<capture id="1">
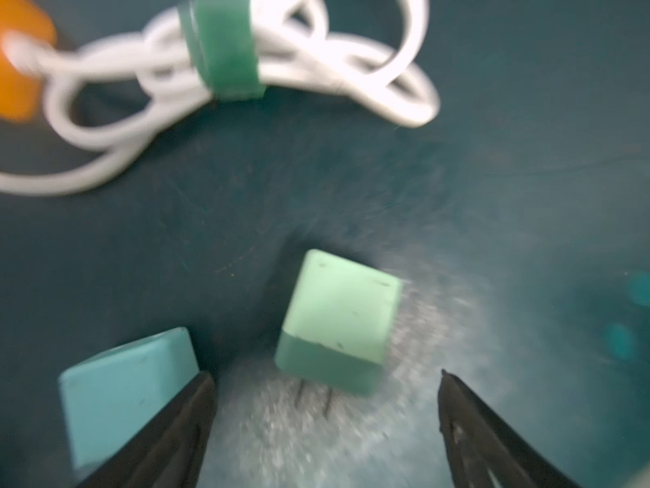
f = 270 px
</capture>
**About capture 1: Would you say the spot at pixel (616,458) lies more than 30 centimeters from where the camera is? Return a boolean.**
False

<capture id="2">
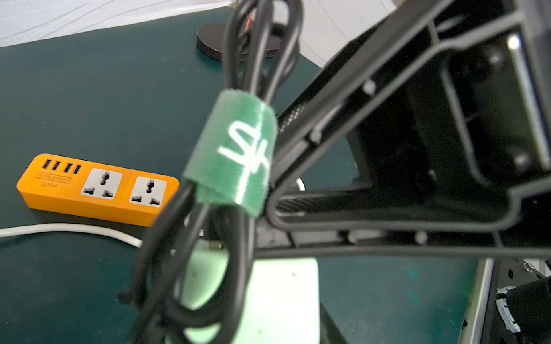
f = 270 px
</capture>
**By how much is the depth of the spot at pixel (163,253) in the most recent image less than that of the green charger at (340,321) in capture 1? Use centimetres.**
2.9 centimeters.

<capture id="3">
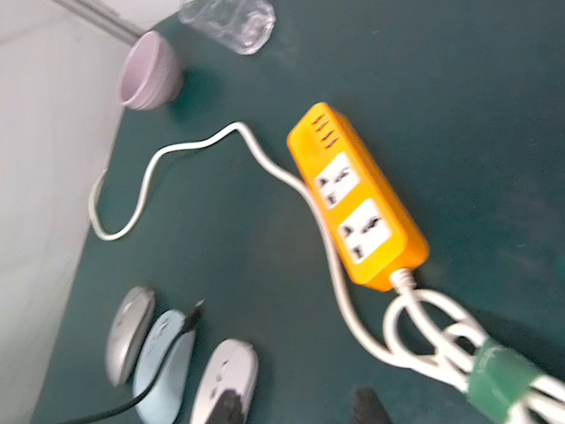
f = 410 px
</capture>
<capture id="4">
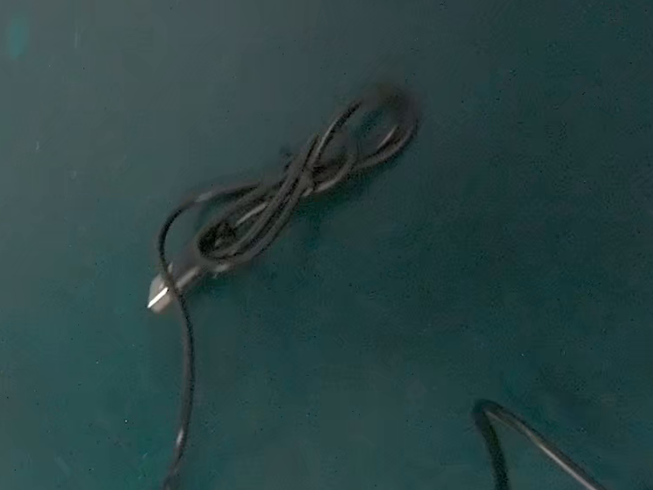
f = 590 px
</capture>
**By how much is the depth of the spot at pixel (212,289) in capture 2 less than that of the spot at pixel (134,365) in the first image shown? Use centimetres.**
3.1 centimeters.

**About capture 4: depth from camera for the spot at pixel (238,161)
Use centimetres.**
19.7 centimeters.

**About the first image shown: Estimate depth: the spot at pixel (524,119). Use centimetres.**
13.5 centimeters.

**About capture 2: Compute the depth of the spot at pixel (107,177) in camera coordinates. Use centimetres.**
26.6 centimeters.

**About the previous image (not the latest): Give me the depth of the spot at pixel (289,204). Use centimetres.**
40.7 centimeters.

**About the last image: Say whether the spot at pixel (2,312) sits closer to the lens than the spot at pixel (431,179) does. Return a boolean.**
False

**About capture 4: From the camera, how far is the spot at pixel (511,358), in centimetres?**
16.3 centimeters.

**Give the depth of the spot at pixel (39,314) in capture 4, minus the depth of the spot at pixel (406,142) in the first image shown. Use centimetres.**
8.0 centimeters.

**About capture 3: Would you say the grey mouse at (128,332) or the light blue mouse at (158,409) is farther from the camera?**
The grey mouse.

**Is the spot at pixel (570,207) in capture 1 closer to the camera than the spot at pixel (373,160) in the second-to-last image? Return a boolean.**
True

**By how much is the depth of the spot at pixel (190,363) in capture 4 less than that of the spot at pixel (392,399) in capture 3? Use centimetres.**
10.0 centimeters.

